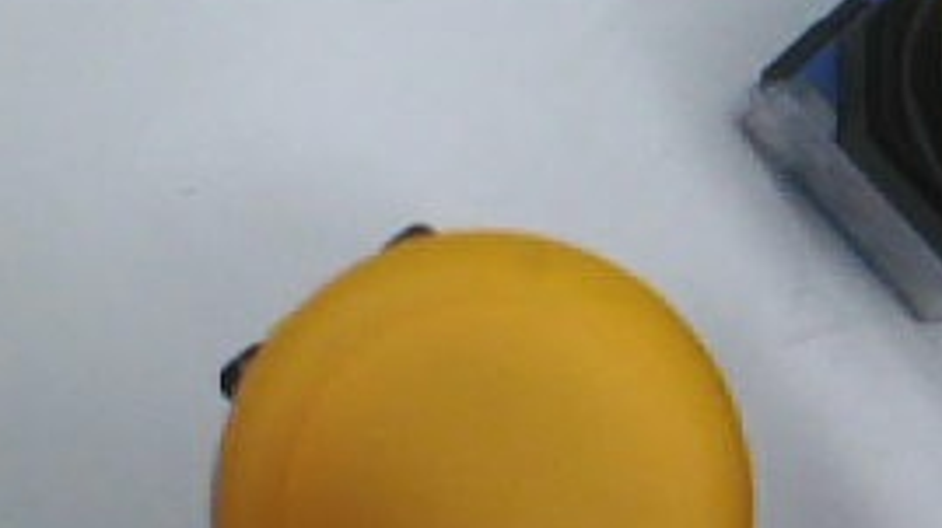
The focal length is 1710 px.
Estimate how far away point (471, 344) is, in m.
0.120
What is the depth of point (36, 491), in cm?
18.8
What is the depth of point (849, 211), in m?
0.192
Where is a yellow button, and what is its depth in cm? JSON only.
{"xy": [481, 491], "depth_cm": 11.9}
